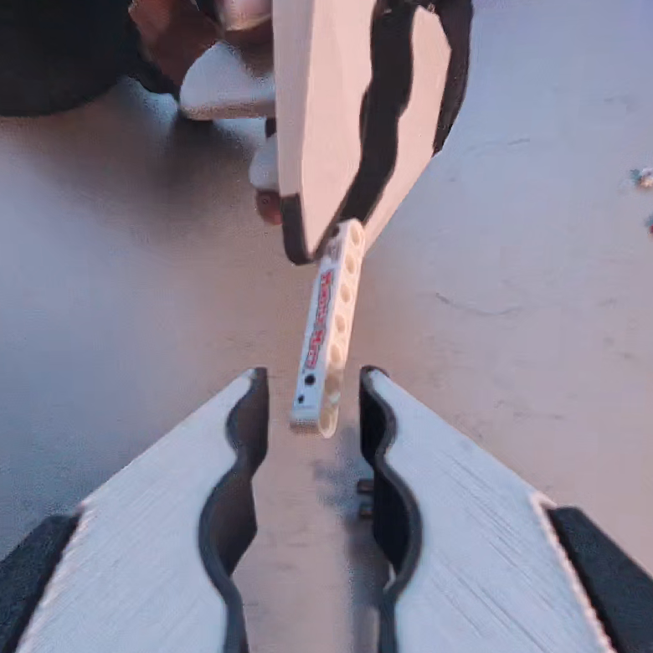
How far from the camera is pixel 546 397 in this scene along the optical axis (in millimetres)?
244

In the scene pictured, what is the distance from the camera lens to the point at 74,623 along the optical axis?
2.85 inches

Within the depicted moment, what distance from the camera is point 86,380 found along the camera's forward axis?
0.221 meters

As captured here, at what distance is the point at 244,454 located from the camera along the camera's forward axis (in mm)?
112

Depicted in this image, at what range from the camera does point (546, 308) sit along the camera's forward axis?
0.890 feet

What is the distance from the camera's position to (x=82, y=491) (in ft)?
0.644

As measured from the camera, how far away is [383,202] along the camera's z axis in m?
0.187

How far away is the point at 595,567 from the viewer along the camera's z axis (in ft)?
0.269

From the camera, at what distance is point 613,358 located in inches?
10.24
